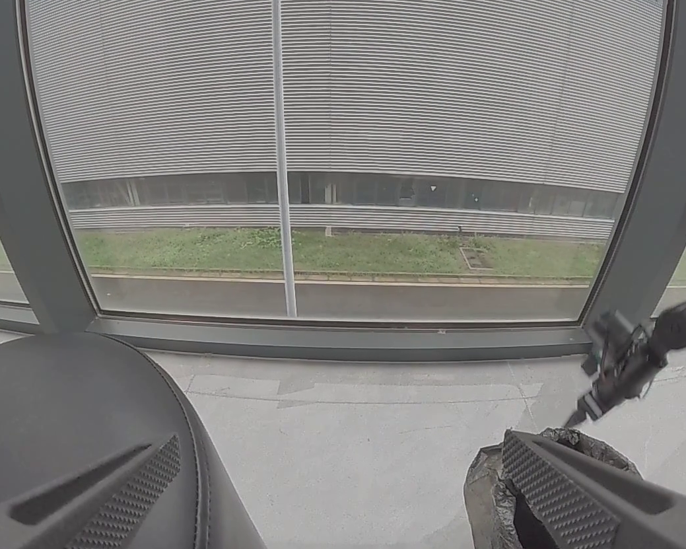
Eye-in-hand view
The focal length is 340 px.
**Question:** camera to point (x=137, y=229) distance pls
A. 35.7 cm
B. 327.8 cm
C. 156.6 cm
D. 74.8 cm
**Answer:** D

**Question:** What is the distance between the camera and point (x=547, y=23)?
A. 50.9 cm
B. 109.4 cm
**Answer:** A

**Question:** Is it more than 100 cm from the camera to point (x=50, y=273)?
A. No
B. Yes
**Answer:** A

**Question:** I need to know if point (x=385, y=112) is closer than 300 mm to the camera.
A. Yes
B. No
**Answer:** B

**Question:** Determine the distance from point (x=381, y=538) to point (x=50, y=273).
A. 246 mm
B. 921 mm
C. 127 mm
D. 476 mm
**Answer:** B

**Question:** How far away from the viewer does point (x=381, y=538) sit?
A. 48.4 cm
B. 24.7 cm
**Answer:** A

